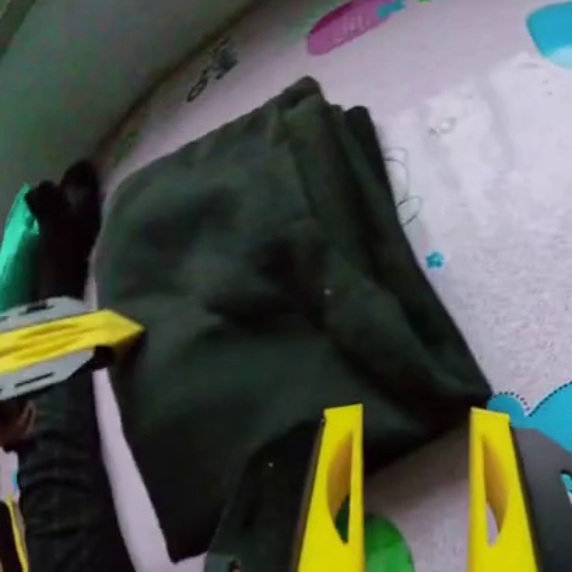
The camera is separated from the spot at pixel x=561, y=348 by 19.3 centimeters.
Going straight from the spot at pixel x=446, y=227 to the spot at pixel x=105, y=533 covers 54.2 centimeters.
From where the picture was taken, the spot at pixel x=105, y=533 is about 44.7 centimeters away.
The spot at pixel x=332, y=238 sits 26.4 centimeters from the camera.
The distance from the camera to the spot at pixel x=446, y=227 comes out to 27.6 centimeters.
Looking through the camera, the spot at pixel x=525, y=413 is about 19.4 centimeters away.
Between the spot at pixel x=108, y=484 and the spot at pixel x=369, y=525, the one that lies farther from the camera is the spot at pixel x=108, y=484.
